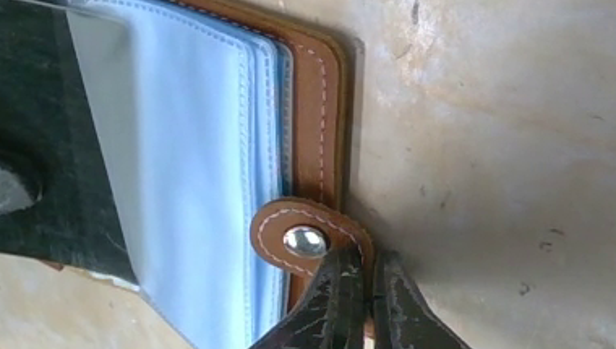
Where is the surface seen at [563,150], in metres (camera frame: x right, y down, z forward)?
(0.042, -0.004, 0.112)

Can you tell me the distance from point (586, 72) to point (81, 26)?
4.32 inches

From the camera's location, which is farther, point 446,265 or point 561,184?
point 446,265

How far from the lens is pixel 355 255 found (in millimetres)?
138

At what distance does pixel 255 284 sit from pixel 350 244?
0.033 meters

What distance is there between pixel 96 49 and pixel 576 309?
0.116 metres

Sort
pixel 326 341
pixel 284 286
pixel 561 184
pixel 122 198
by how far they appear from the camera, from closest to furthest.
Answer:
pixel 326 341 → pixel 561 184 → pixel 284 286 → pixel 122 198

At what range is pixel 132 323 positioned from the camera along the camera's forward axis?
0.795ft

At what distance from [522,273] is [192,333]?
99 mm

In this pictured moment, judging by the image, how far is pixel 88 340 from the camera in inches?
10.66

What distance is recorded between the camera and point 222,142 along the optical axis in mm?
151

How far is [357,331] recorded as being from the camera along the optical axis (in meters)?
0.103

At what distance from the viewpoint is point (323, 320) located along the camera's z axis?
0.102 metres

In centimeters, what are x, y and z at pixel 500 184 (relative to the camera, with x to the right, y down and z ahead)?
(3.5, 0.2, 12.3)

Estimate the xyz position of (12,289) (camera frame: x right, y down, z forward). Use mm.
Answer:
(-117, 46, 295)

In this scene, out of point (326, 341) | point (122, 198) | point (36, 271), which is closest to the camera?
point (326, 341)

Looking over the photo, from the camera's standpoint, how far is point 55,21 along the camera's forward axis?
6.41 inches

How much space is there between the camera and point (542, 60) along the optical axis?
0.354 ft

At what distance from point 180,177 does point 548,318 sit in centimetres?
8.8

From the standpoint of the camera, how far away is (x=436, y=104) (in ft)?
0.409

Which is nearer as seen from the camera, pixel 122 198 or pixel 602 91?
pixel 602 91
